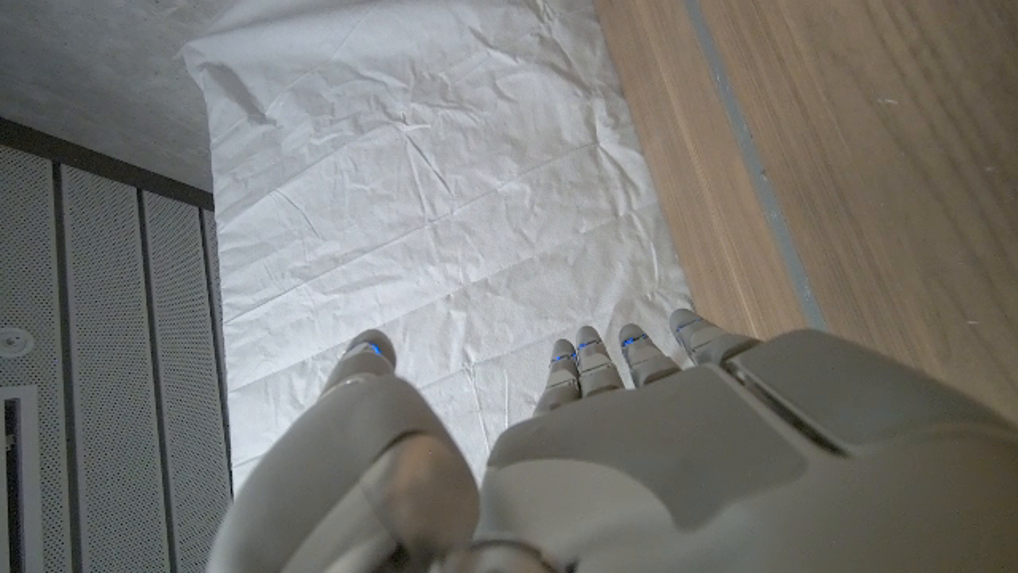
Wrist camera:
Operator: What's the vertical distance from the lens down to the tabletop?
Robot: It's 5.0 inches up.
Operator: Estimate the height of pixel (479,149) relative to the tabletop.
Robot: It's 9.3 inches up.
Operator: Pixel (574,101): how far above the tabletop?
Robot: Its height is 2.8 inches.
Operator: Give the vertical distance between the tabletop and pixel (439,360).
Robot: Its height is 14.8 inches.
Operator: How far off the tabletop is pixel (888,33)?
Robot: Its height is 0.0 inches.
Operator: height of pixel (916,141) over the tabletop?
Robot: It's 0.0 inches up.
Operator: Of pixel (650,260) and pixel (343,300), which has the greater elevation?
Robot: It's pixel (343,300).
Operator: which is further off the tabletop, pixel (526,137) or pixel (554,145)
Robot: Pixel (526,137) is higher.
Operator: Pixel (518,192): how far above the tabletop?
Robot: It's 7.5 inches up.
